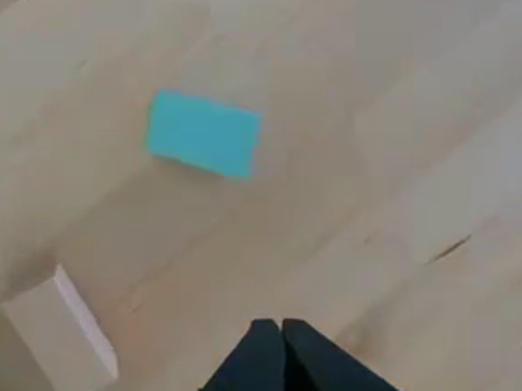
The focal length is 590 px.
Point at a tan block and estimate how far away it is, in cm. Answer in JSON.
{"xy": [62, 335], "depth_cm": 28.5}
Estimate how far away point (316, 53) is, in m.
0.300
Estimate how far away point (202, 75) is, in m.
0.292
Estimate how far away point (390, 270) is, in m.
0.342
